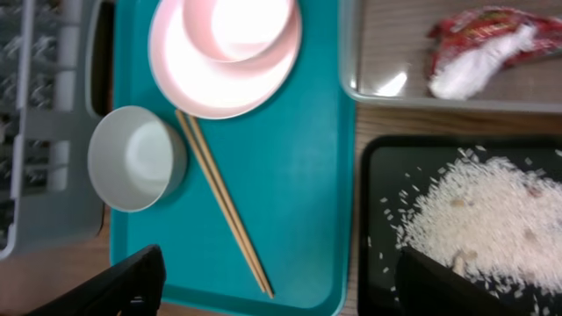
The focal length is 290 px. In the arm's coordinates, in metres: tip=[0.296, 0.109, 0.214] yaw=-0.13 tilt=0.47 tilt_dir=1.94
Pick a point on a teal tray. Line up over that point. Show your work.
Teal tray: pixel (282, 147)
Going straight down, the gripper lands at: (327, 186)
Error right in the image ~ -0.052 m
Error up in the image ~ 0.042 m
Image right, in the arm's axes = (cos(yaw), sin(yaw)) = (cos(-0.13), sin(-0.13)) = (0.992, -0.130)
Image up, in the arm's axes = (-sin(yaw), cos(yaw)) = (0.130, 0.992)
Move = error right * image right + error up * image up = -0.052 * (0.992, -0.130) + 0.042 * (0.130, 0.992) = (-0.046, 0.048) m
New position = tip + move = (0.296, 0.109) + (-0.046, 0.048) = (0.250, 0.157) m
Distance to move = sqrt((-0.046)**2 + 0.048**2) = 0.066 m
Already lined up (within 0.02 m)? 0.066 >= 0.02, so no
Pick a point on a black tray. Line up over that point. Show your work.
Black tray: pixel (395, 154)
Going straight down, the gripper lands at: (327, 186)
Error right in the image ~ 0.069 m
Error up in the image ~ 0.036 m
Image right, in the arm's axes = (cos(yaw), sin(yaw)) = (cos(-0.13), sin(-0.13)) = (0.992, -0.130)
Image up, in the arm's axes = (-sin(yaw), cos(yaw)) = (0.130, 0.992)
Move = error right * image right + error up * image up = 0.069 * (0.992, -0.130) + 0.036 * (0.130, 0.992) = (0.073, 0.027) m
New position = tip + move = (0.296, 0.109) + (0.073, 0.027) = (0.369, 0.136) m
Distance to move = sqrt(0.073**2 + 0.027**2) = 0.078 m
Already lined up (within 0.02 m)? 0.078 >= 0.02, so no
